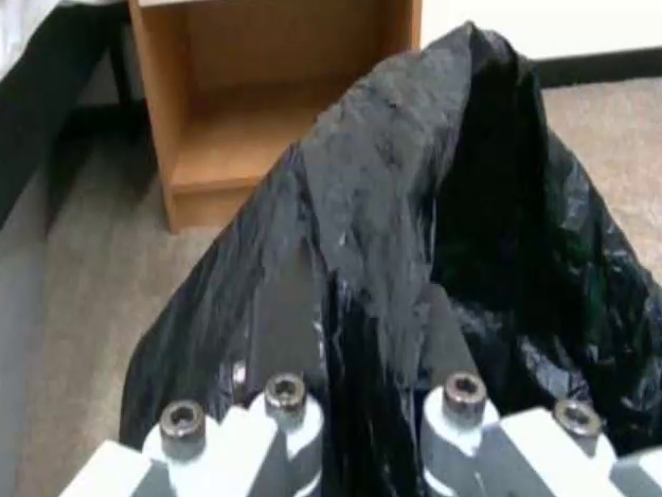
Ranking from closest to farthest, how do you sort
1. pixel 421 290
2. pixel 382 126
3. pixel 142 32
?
pixel 421 290 < pixel 382 126 < pixel 142 32

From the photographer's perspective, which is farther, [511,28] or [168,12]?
[511,28]

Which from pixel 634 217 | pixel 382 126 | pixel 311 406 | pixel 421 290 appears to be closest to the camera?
pixel 311 406

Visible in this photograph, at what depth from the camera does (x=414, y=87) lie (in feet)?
0.53

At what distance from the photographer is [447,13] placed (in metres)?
1.06

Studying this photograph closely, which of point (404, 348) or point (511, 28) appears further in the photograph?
point (511, 28)

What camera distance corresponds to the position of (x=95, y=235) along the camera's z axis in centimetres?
84.2

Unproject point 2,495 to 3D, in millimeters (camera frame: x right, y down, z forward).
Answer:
(-330, 186, 488)

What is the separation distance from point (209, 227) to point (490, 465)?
31.25 inches

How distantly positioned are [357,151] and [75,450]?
55.1 cm

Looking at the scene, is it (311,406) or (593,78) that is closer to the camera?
(311,406)

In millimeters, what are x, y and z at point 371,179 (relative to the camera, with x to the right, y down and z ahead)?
(10, -13, 135)

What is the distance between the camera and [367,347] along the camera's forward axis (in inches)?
4.32

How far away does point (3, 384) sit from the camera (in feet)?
1.72

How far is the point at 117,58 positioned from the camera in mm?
1031

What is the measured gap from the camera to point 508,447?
0.08 meters

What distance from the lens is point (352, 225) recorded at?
0.13 metres

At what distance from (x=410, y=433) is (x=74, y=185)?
3.254 feet

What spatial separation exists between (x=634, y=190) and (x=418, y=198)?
877 millimetres

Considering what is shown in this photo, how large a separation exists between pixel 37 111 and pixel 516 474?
0.65 metres

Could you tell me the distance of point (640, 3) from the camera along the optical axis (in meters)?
1.09

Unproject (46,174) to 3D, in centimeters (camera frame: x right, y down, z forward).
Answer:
(-51.8, -10.2, 90.8)

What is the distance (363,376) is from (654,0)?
1.23m
